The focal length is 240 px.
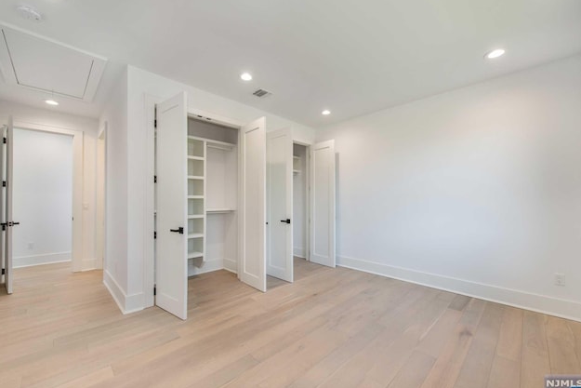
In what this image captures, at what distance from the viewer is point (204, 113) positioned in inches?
132

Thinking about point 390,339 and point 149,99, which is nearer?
point 390,339

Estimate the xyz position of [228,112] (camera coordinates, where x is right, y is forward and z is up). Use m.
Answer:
(-0.96, 3.69, 1.26)

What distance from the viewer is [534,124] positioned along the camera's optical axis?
2831 millimetres

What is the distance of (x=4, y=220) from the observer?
327 cm

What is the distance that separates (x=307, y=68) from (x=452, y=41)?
1468 mm

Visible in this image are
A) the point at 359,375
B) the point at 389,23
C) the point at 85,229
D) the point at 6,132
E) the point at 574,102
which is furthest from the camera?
the point at 85,229

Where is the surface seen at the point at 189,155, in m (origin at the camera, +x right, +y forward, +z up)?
(-1.54, 3.64, 0.58)

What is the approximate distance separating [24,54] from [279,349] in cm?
384

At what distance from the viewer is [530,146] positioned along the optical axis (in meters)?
2.85

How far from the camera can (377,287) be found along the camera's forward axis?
3.53m

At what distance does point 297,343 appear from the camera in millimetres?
2119

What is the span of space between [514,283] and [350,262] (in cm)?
227

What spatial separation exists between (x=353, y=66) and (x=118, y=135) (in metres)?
3.08

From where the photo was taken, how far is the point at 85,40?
2330 millimetres

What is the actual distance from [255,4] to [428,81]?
2.44 m

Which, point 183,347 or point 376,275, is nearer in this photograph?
point 183,347

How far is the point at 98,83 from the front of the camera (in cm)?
313

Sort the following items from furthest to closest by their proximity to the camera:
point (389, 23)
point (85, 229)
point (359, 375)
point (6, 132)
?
point (85, 229), point (6, 132), point (389, 23), point (359, 375)

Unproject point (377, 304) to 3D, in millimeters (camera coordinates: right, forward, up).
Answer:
(1070, 2932, -1358)

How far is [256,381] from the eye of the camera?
1.66 m

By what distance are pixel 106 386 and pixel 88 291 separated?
2241 millimetres

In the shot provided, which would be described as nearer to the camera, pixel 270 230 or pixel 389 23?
pixel 389 23
